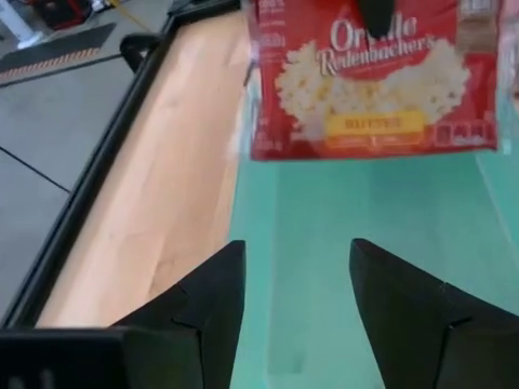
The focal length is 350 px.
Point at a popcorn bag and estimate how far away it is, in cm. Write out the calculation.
Pixel: (370, 97)
Endpoints: (262, 79), (495, 79)
Span in the image = 495 - 262 = 233 px
Physical span ≈ 13.9 cm
Distance from the camera = focal length × physical span / span in the image = 350 × 13.9 / 233 = 20.9 cm
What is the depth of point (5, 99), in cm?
296.6
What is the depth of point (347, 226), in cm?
27.6
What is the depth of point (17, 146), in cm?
242.3
